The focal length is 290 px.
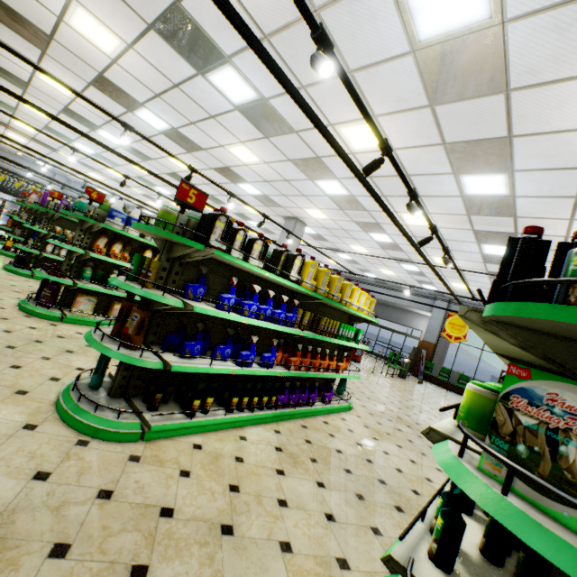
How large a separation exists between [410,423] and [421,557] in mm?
5903

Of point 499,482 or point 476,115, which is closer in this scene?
point 499,482

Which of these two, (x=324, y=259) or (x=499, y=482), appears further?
(x=324, y=259)

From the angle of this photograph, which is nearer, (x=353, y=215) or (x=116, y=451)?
(x=116, y=451)

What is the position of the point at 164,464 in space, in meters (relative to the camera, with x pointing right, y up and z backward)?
(-1.07, -1.52, -2.49)

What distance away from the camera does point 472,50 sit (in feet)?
10.6

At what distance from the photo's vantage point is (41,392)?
2906mm

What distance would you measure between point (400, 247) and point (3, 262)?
510 inches

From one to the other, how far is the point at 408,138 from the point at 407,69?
4.45ft

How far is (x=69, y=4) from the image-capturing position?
4.58 m

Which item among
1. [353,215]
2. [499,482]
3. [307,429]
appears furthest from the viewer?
[353,215]

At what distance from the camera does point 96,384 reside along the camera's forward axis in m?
3.00

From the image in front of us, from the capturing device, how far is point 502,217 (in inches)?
252

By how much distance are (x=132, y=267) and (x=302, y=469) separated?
9.25ft

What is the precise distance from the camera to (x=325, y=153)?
6.29 meters

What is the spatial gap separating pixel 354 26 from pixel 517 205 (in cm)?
468

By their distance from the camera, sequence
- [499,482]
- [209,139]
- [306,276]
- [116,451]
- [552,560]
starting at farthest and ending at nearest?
[209,139], [306,276], [116,451], [499,482], [552,560]

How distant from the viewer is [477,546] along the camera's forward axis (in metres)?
1.58

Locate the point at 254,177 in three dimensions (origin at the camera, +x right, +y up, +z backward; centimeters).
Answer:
(-105, 346, -895)

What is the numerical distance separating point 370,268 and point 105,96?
13.3 meters

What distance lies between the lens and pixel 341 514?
2641 mm

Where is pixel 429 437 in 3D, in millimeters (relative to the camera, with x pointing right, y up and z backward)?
(647, -684, -1323)

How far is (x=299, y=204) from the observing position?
32.6ft
